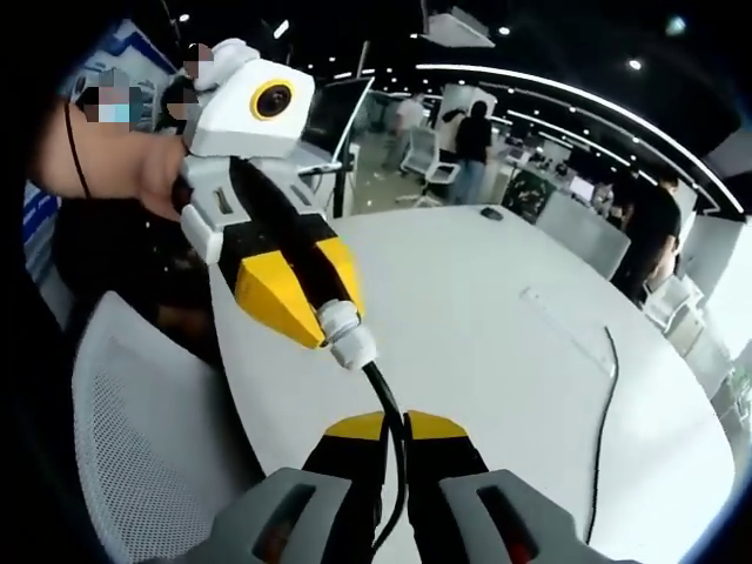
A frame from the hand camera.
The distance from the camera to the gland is 10 cm.
